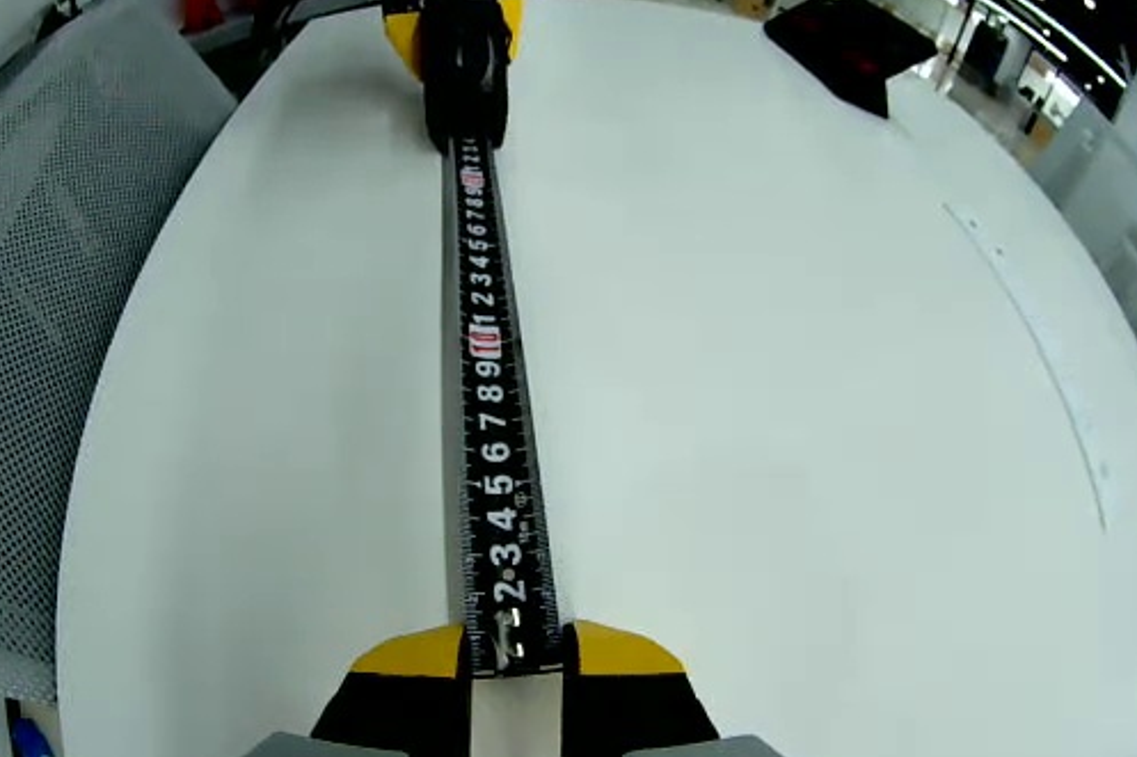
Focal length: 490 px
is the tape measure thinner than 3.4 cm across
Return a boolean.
True
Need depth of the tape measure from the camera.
11.4 cm
